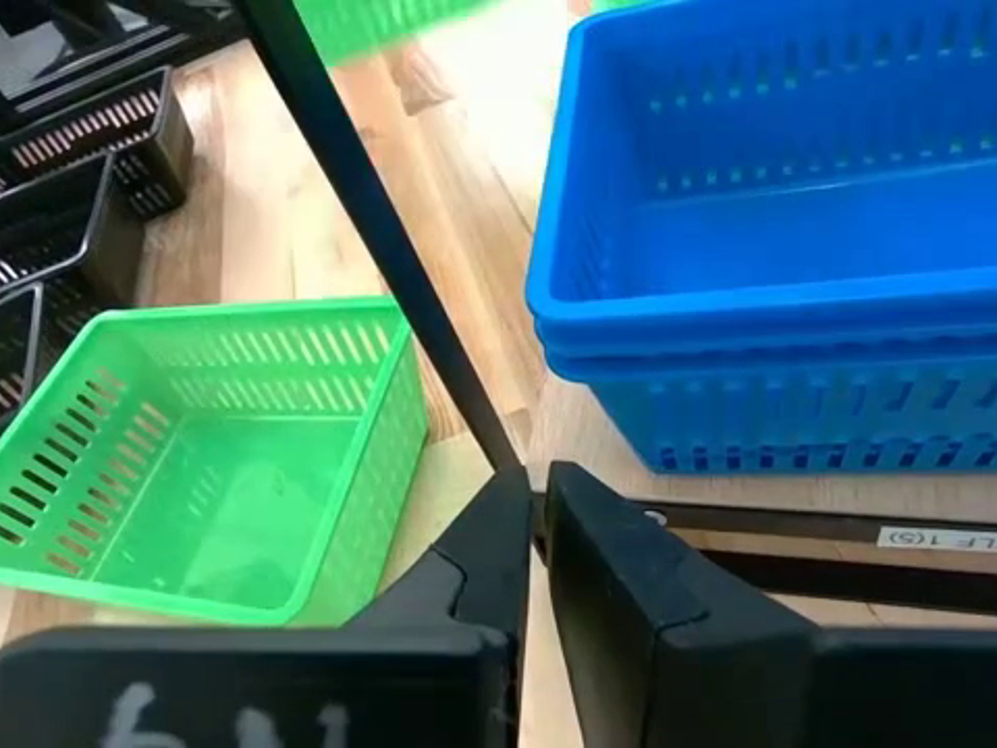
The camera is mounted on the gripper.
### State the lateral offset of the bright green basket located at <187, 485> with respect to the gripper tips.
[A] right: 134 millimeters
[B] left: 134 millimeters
B

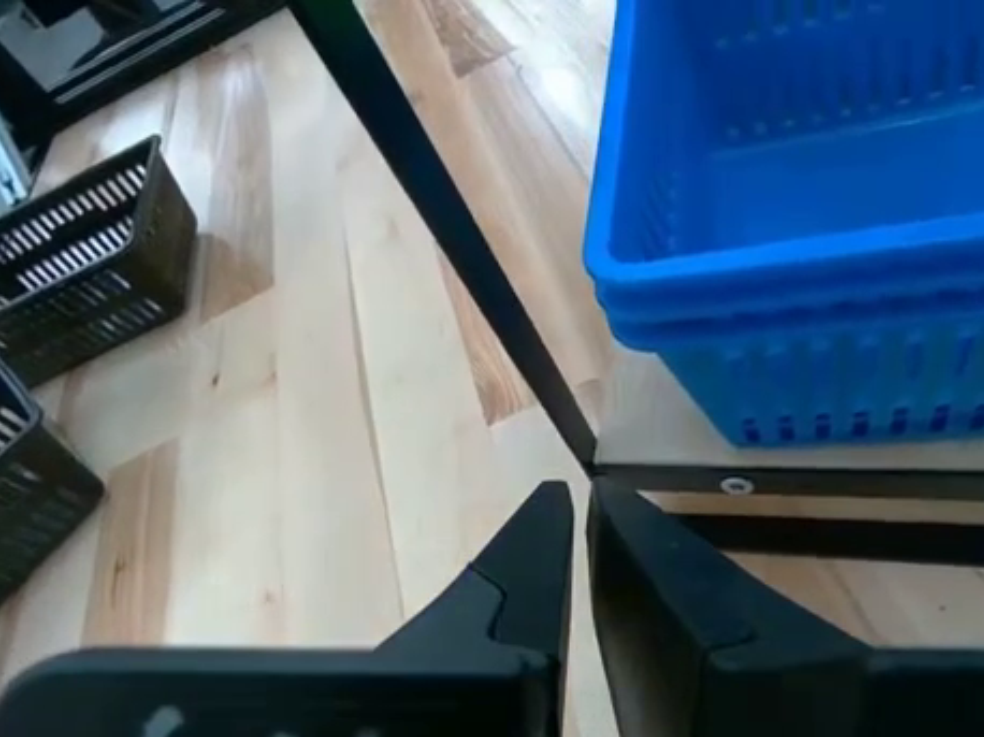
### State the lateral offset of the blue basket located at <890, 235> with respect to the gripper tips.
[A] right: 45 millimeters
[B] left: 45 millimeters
A

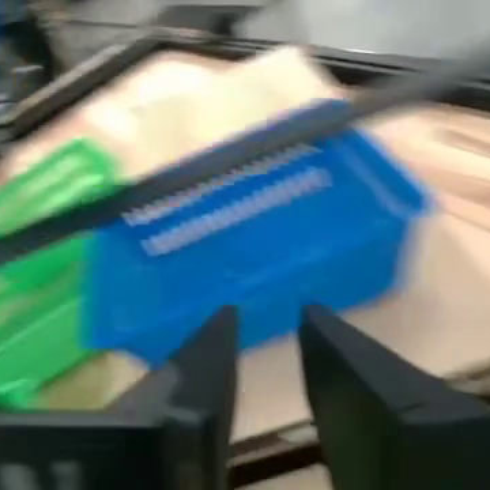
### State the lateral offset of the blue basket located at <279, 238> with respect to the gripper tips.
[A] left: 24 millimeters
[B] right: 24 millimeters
B

